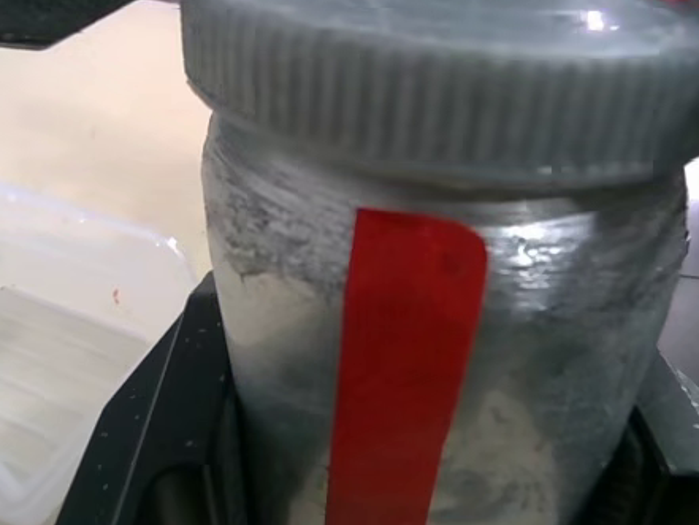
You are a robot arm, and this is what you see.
Operator: What's the camera depth reading for the spot at x=282, y=513 (meters)? Reply in plain English.
Robot: Around 0.067 metres.
Operator: From where the camera is, is the spot at x=200, y=365 the more distant one compared to the spot at x=40, y=387? Reply YES or NO.
Robot: NO.
Operator: Can you tell how far the spot at x=73, y=330 is from the camera (meters)? Reply in plain English.
Robot: The depth is 0.282 metres.
Operator: what depth is the spot at x=86, y=340 at
In meters, please. Reply in plain English.
Robot: Estimated at 0.278 metres.
Operator: Can you tell how far the spot at x=156, y=370 is from the camera (meters)? Reply in plain English.
Robot: Somewhere near 0.067 metres.
Operator: depth of the spot at x=603, y=489
In meters, please. Reply in plain English.
Robot: Maybe 0.066 metres.
Operator: Using depth, how far is the spot at x=200, y=365 from the spot at x=282, y=513 (meters)? Reply in plain English.
Robot: They're about 0.018 metres apart.
